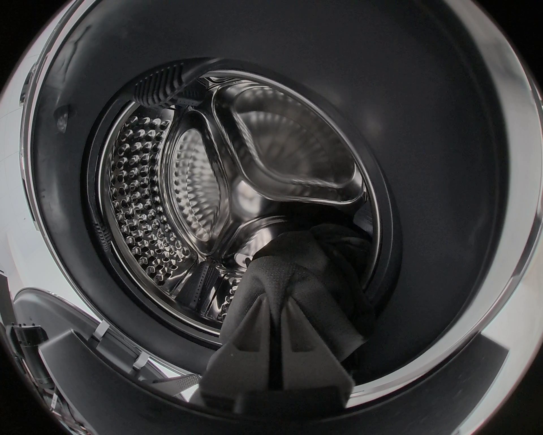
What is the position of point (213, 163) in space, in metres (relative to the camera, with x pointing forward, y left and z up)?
(0.285, 0.124, 0.112)

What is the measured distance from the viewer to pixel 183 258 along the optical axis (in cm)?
35.8

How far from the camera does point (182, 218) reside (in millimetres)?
365

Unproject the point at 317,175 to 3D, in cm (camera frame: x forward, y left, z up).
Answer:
(28.5, -9.1, 8.6)

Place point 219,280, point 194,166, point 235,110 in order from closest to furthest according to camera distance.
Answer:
point 235,110 < point 194,166 < point 219,280

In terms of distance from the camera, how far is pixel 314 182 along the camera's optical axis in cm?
28.3

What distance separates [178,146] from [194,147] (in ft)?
0.144

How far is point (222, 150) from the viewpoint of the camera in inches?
10.57

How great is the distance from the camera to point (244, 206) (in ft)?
1.014

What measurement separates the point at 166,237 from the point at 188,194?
128 millimetres

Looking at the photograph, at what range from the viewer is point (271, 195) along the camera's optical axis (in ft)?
0.920

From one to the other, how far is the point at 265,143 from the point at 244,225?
0.187 m

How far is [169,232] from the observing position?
13.45 inches

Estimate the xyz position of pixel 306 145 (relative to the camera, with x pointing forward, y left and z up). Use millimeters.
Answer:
(282, -71, 148)

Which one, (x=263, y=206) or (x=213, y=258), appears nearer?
(x=263, y=206)

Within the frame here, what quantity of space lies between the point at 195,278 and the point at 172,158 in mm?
298

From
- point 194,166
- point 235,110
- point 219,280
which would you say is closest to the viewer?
point 235,110

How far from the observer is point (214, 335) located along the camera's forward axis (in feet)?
0.586

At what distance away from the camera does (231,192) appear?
0.289 meters

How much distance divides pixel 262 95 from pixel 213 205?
0.869 ft

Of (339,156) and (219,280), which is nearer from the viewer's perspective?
(339,156)

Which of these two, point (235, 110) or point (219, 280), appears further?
point (219, 280)

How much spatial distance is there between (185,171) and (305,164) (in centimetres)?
28.0
